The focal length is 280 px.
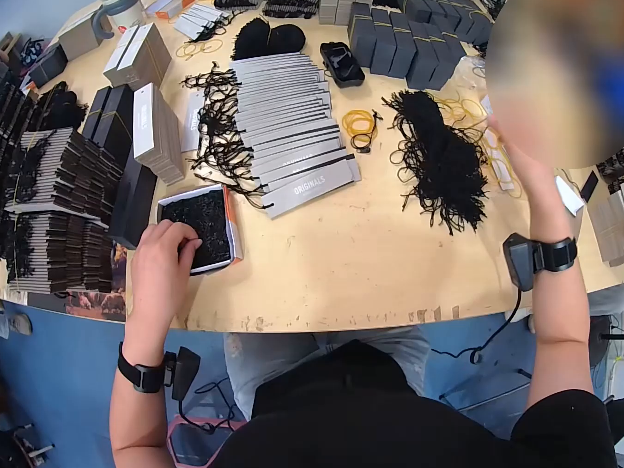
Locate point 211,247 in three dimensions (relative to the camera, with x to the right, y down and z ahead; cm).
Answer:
(-12.9, 1.6, 34.5)

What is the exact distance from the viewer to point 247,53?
424mm

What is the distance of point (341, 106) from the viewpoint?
0.42 meters

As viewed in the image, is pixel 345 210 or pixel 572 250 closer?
pixel 572 250

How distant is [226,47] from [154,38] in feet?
0.49

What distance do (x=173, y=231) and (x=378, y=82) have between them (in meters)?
0.40

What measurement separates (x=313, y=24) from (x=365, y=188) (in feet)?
1.30

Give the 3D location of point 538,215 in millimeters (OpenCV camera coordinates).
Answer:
(248, -24, 239)

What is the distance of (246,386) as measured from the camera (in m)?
0.47

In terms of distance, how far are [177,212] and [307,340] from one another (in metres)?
0.34

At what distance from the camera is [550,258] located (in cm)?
23.7

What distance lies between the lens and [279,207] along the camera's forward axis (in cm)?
37.3

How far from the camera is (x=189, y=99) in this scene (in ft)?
1.39

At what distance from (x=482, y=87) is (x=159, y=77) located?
0.64 m

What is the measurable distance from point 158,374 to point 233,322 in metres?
0.12

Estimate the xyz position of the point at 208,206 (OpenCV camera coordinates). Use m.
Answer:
(-0.136, -0.036, 0.354)

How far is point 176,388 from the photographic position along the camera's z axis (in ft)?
0.94

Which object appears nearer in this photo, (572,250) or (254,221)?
(572,250)

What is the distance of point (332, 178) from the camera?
380 millimetres

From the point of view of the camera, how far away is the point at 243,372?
1.553 feet
